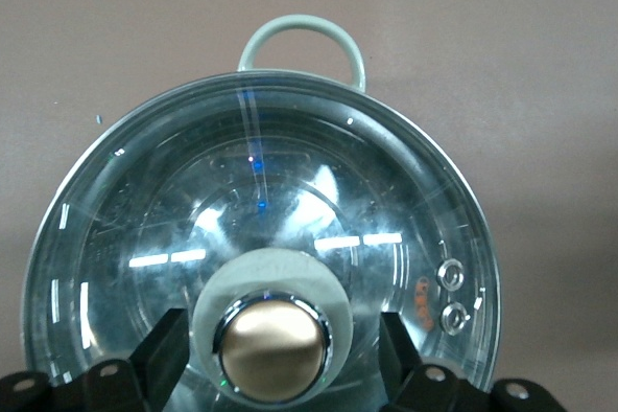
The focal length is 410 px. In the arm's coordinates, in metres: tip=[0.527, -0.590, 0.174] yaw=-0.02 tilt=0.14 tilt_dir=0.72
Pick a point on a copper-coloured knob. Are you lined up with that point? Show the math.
Copper-coloured knob: pixel (270, 349)
Where the gripper would land: (283, 339)
Gap right in the picture ≈ -0.006 m
Gap up in the picture ≈ 0.003 m
Picture right, in the arm's axes = (cos(yaw), sin(yaw)) = (cos(-0.02), sin(-0.02)) = (1.000, -0.020)
Picture up, in the arm's axes = (-sin(yaw), cos(yaw)) = (0.020, 1.000)
Move = gap right × picture right + gap up × picture up = -0.006 × (1.000, -0.020) + 0.003 × (0.020, 1.000) = (-0.006, 0.003) m
New position = tip + move = (0.527, -0.590) + (-0.006, 0.003) = (0.521, -0.587) m
Length of the move = √((-0.006)² + 0.003²) = 0.007 m
Lined up (within 0.02 m)? 0.007 < 0.02, so yes
